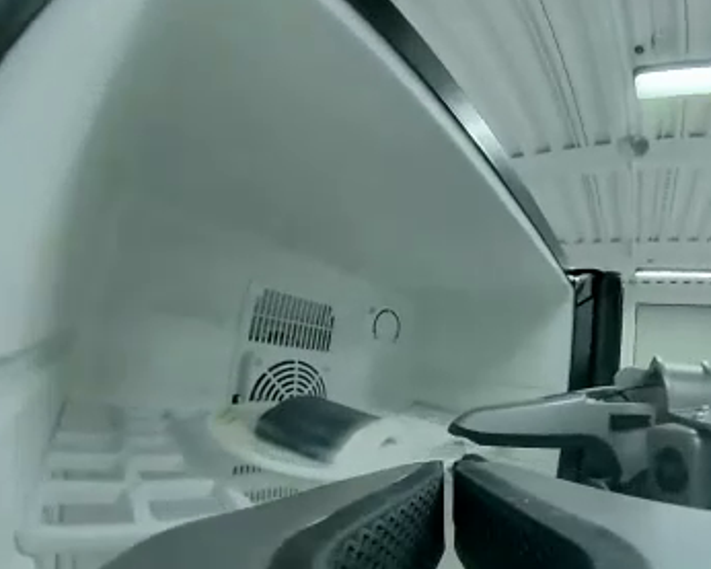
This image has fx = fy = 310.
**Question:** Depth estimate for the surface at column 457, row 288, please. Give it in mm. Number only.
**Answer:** 329

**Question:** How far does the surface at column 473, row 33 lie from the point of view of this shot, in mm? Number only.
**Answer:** 1792

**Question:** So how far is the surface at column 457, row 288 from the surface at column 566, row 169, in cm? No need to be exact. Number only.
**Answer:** 325

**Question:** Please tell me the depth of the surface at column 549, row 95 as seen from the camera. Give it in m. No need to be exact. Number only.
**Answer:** 2.07

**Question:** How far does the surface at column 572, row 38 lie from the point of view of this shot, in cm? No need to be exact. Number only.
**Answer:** 152

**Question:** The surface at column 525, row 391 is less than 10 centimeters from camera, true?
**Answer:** no

